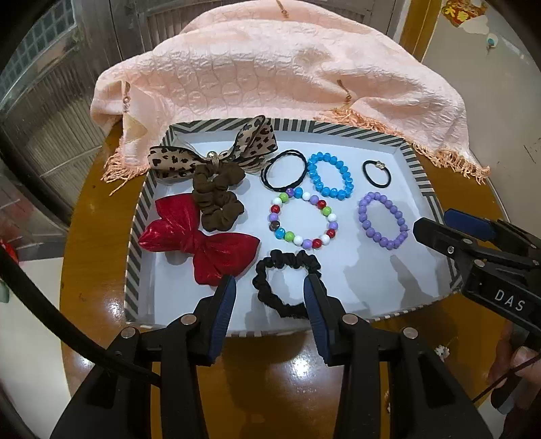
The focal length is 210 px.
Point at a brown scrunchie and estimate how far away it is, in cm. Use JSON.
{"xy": [220, 208], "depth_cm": 19.2}
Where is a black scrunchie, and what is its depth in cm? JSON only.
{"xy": [279, 259], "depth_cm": 17.9}
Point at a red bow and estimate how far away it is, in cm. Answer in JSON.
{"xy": [220, 253], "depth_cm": 17.1}
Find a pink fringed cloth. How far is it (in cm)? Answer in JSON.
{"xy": [286, 58], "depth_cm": 21.9}
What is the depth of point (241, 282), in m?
0.18
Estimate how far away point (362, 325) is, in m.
0.07
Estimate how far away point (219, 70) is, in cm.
22.0
